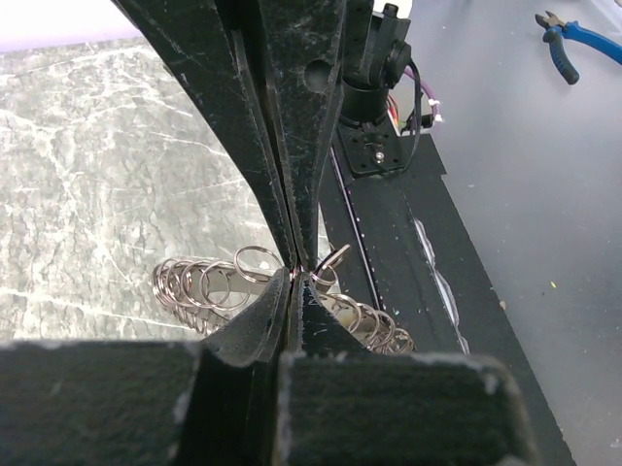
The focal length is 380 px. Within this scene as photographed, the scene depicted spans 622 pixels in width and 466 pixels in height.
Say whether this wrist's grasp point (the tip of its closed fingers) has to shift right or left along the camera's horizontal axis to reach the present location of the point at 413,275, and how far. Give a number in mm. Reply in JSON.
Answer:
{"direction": "right", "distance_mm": 113}

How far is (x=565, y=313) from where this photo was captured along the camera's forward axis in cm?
37.4

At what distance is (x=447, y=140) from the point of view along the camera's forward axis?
48.0 centimetres

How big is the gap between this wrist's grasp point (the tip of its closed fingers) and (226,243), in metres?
0.278

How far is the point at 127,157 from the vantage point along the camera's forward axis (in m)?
0.470

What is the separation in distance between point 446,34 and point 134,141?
0.489 metres

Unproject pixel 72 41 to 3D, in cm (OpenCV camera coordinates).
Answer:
(-37.0, -30.3, 58.6)

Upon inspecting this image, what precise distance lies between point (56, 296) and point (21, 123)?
0.269 meters

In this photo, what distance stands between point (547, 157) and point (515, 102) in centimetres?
9.9

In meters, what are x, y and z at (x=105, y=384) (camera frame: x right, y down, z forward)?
(-0.017, 0.012, 0.031)

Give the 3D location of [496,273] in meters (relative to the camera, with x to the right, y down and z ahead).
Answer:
(0.194, 0.040, 0.394)

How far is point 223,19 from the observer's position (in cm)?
8.4

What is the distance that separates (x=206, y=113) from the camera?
10.1 cm

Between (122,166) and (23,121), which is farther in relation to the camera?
(23,121)

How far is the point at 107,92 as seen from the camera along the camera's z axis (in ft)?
1.724

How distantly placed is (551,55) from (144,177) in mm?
596

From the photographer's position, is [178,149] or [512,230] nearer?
[512,230]

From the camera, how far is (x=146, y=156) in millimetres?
471

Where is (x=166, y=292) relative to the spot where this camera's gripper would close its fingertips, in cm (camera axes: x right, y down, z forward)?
(-13.6, 3.9, 22.8)

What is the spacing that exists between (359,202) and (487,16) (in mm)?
431

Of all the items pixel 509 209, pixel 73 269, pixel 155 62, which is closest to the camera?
pixel 73 269

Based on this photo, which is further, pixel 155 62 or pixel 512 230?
pixel 155 62

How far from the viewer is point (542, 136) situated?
483 mm

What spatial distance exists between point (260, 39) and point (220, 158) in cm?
39.6

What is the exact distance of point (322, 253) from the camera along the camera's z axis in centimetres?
40.8

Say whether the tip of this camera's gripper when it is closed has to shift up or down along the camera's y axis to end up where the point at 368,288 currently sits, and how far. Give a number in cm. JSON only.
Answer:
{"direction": "down", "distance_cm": 3.7}

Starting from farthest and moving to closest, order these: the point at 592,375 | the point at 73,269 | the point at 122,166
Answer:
the point at 122,166
the point at 73,269
the point at 592,375
